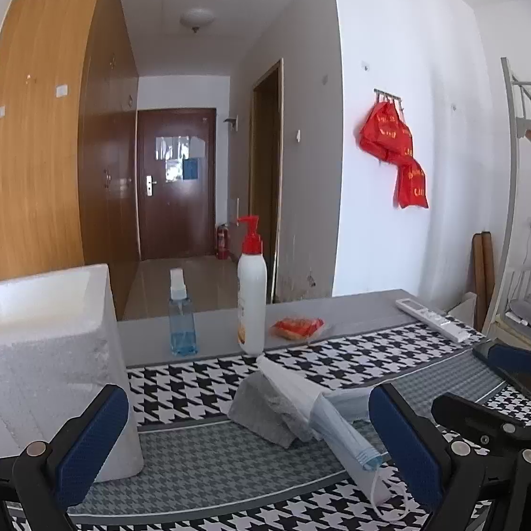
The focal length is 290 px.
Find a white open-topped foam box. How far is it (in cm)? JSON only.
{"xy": [23, 350], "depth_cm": 14.7}
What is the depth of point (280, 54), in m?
1.661
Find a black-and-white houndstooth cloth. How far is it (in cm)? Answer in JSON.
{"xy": [197, 389], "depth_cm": 35.9}
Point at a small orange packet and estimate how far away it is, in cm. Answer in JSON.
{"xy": [299, 327], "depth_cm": 46.9}
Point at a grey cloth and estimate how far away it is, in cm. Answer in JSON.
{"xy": [262, 409], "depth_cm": 29.8}
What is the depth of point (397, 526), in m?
0.169
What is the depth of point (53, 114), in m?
0.921
